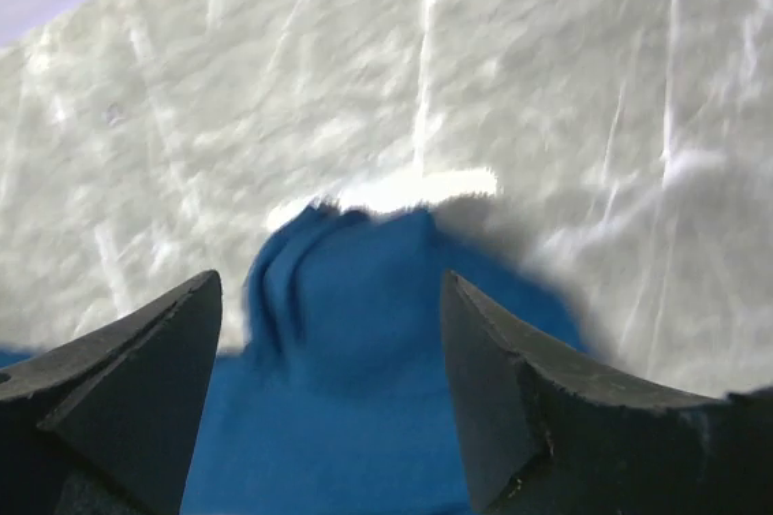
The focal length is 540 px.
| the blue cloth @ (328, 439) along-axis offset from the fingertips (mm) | 26 |
